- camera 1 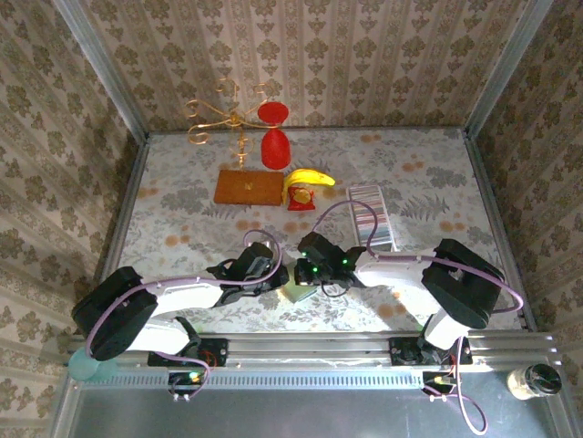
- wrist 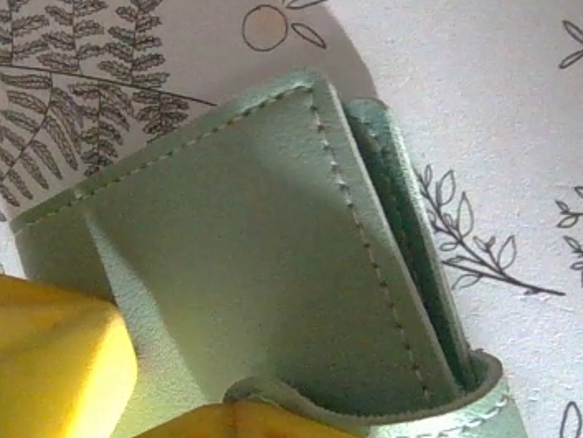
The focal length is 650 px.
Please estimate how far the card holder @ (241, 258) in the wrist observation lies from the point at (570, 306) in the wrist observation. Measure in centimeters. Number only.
4.7

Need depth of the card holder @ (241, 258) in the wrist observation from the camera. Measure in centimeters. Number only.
9.8

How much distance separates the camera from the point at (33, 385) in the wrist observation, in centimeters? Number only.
8.6

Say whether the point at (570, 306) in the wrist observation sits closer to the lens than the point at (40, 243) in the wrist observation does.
Yes.

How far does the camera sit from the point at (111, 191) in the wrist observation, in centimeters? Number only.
10.7

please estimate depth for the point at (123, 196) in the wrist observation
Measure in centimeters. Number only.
10.6

